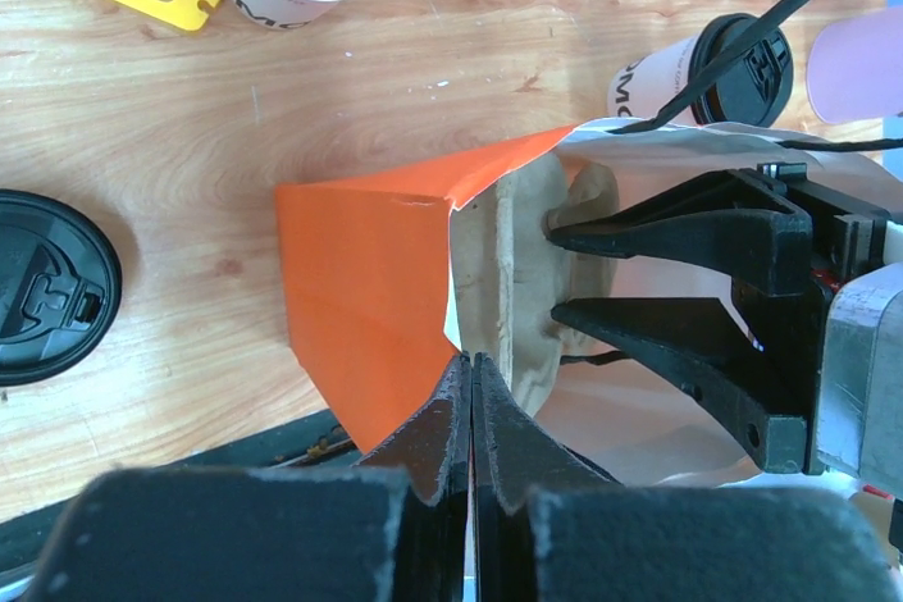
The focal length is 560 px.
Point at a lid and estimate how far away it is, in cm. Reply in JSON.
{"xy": [21, 259], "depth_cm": 26.9}
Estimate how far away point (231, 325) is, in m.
0.363
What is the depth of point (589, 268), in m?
0.265
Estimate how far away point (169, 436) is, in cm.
35.6
